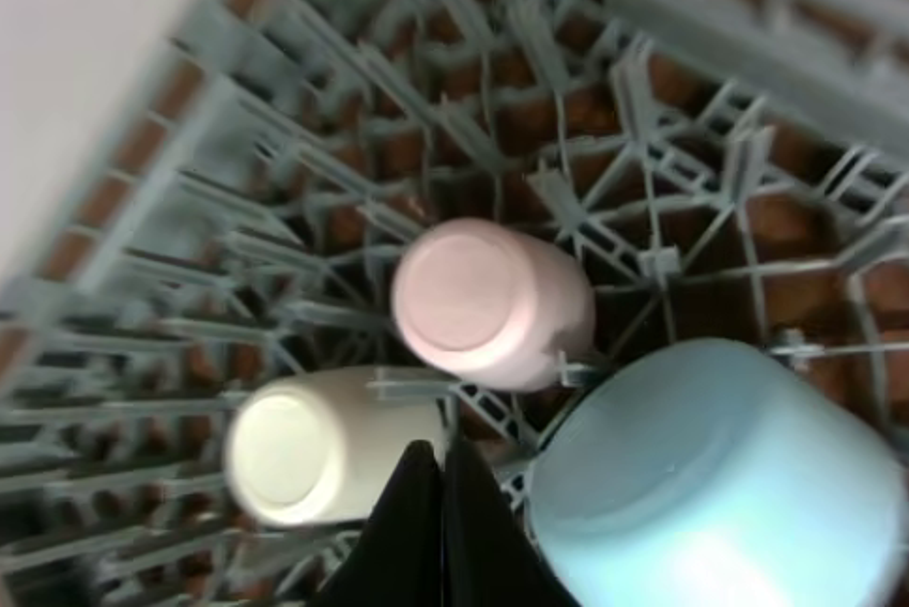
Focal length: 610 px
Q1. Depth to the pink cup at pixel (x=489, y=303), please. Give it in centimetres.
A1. 22.2 cm from the camera.

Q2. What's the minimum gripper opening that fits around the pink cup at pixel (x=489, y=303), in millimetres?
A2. About 57 mm.

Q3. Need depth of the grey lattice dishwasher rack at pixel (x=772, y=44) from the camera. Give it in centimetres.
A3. Estimated at 24.5 cm.

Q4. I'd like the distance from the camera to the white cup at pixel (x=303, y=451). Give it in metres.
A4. About 0.240 m.

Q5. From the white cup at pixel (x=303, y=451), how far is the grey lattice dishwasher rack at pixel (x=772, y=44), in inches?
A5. Looks like 9.8 in.

